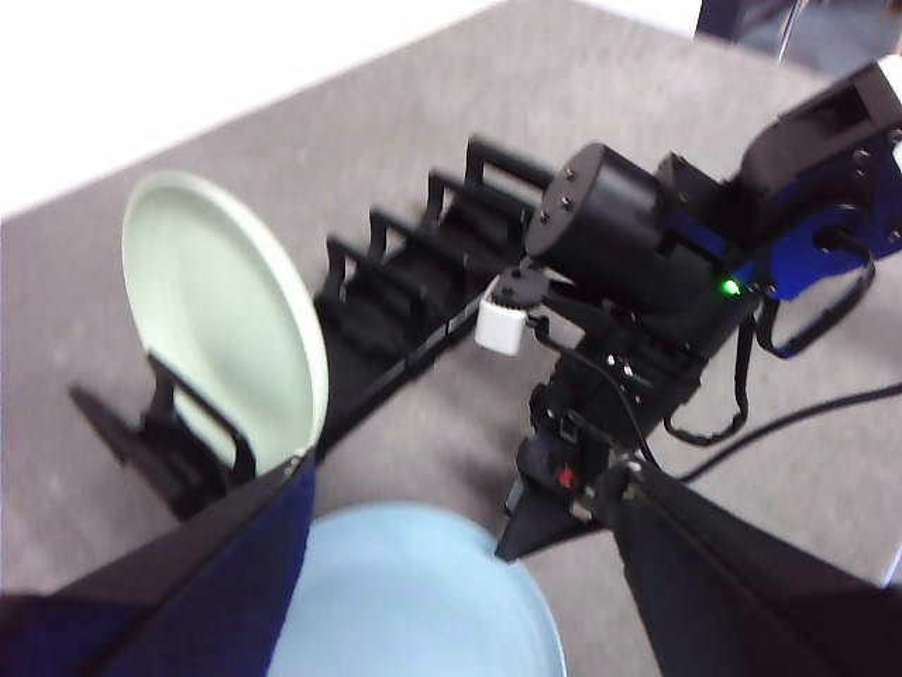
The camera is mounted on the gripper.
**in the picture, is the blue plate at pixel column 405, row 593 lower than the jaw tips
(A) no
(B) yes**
B

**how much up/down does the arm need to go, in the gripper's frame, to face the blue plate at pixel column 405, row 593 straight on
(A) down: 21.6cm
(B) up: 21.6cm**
A

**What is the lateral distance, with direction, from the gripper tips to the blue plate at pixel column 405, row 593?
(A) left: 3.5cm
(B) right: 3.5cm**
A

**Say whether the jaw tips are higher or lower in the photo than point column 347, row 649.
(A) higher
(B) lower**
A

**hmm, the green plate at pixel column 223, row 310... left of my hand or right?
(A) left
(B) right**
A

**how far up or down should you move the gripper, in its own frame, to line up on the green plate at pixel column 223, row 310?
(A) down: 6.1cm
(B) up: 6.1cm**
A

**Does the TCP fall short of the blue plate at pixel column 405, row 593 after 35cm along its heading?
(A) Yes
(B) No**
B

